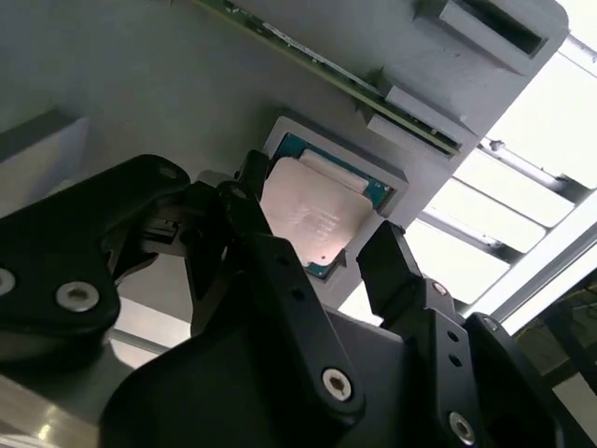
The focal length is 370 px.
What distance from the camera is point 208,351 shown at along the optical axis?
6.6 centimetres

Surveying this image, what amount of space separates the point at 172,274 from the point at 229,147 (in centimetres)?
7.8

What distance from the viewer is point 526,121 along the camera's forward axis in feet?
0.483

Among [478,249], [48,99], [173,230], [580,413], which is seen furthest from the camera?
[580,413]

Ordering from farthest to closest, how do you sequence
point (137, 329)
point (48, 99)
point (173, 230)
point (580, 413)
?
1. point (580, 413)
2. point (137, 329)
3. point (48, 99)
4. point (173, 230)

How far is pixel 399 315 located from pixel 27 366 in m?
0.092

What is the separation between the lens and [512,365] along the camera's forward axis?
94 millimetres

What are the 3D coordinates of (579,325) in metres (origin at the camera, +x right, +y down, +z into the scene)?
(1.018, 0.371, 1.314)

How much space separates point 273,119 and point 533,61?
87 mm

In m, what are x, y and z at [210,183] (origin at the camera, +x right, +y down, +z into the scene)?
(-0.028, -0.012, 0.118)

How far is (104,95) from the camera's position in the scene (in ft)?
0.468

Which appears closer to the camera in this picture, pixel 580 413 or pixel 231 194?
pixel 231 194

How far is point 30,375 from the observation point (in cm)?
5.4

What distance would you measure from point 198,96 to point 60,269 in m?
0.097

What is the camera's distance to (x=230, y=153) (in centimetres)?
15.3

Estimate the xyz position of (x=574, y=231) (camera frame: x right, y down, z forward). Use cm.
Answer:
(13.1, 0.5, 17.3)

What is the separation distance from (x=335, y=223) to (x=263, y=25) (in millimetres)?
76

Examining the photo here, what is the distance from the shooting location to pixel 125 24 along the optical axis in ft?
0.425

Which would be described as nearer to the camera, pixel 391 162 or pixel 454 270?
pixel 391 162

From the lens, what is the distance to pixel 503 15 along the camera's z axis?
10.4 cm

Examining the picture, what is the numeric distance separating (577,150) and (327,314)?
0.139 m

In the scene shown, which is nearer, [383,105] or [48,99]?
[383,105]

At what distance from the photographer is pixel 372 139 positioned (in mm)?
146
